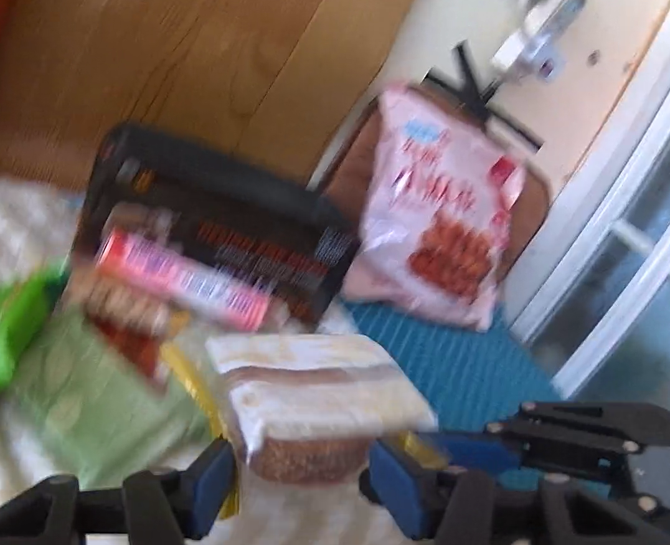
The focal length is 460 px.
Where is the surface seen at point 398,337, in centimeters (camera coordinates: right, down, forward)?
(5.7, 5.8, 40.9)

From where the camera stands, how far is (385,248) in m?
0.455

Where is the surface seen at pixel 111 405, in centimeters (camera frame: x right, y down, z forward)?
(-9.3, 5.3, 17.0)

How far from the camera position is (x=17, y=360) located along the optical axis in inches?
5.62

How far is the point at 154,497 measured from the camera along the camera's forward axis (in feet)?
0.259

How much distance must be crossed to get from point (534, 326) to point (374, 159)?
16.32 inches

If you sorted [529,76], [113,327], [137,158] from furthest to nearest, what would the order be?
1. [529,76]
2. [137,158]
3. [113,327]

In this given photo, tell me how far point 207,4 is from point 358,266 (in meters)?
0.290

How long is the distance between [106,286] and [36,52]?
0.862 ft

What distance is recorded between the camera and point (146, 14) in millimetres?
339

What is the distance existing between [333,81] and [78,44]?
0.806 feet

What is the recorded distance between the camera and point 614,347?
563 millimetres

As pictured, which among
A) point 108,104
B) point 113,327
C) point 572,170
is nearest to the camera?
point 113,327

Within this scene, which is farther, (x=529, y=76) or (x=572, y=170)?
(x=572, y=170)

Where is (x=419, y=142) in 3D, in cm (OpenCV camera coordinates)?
(8.6, -13.4, 45.7)

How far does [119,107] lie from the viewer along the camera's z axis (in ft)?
1.249

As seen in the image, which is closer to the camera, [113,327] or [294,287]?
[113,327]

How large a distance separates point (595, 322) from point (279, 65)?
579mm

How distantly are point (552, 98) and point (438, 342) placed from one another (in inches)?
15.73

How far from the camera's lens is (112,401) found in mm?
172

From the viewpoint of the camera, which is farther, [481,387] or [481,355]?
[481,355]

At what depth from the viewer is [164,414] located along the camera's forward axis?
6.93 inches

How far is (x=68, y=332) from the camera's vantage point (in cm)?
18.4
